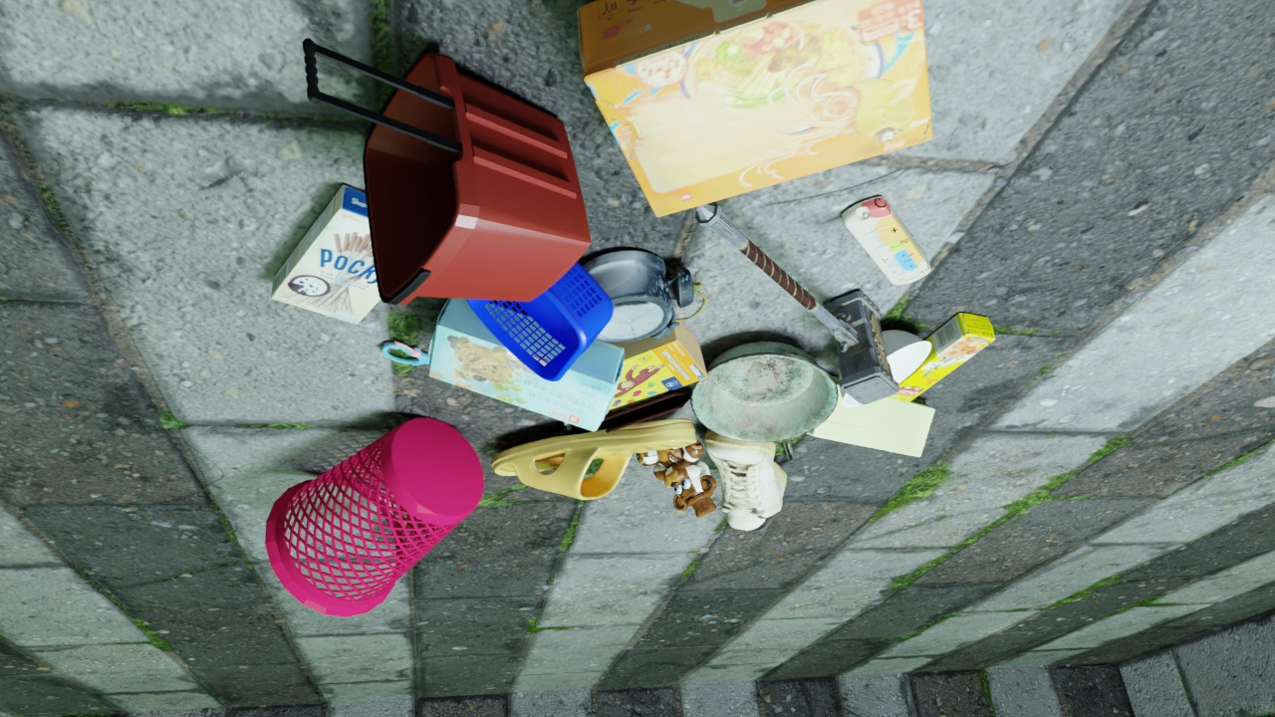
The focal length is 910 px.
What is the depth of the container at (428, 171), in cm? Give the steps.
Edges: (304, 42), (585, 249)
Actual size parallel to the image plane ≈ 22.9 cm
Apparent size = √((585 - 304)² + (249 - 42)²) = 349 px
Depth = focal length · actual size / apparent size = 910 · 22.9 / 349 = 59.7 cm
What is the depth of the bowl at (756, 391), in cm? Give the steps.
Edges: (691, 393), (838, 393)
Actual size parallel to the image plane ≈ 16.0 cm
Apparent size = 838 - 691 = 147 px
Depth = focal length · actual size / apparent size = 910 · 16.0 / 147 = 99.0 cm
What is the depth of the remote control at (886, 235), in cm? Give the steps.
Edges: (858, 201), (915, 282)
Actual size parallel to the image plane ≈ 8.8 cm
Apparent size = √((915 - 858)² + (282 - 201)²) = 99 px
Depth = focal length · actual size / apparent size = 910 · 8.8 / 99 = 80.9 cm
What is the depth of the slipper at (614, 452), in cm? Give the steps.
Edges: (493, 471), (698, 440)
Actual size parallel to the image plane ≈ 24.9 cm
Apparent size = √((698 - 493)² + (471 - 440)²) = 207 px
Depth = focal length · actual size / apparent size = 910 · 24.9 / 207 = 109.5 cm
